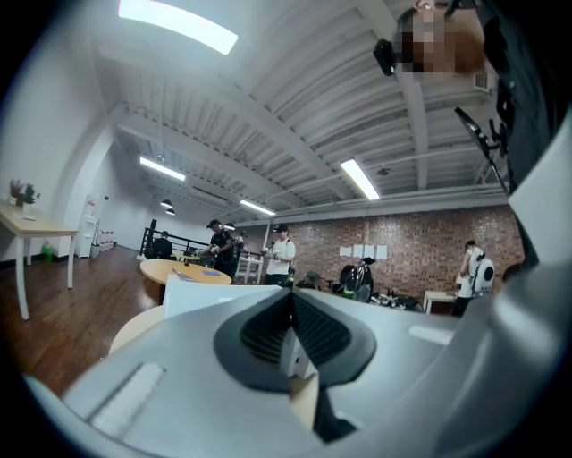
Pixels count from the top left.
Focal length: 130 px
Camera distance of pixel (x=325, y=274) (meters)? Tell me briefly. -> About 3.08 metres.
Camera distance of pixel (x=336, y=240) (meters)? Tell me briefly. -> About 3.16 metres.
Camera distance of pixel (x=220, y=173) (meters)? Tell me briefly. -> About 3.15 metres.
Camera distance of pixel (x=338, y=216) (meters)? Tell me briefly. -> About 3.25 metres.
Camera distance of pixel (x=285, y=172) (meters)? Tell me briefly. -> About 2.75 metres.
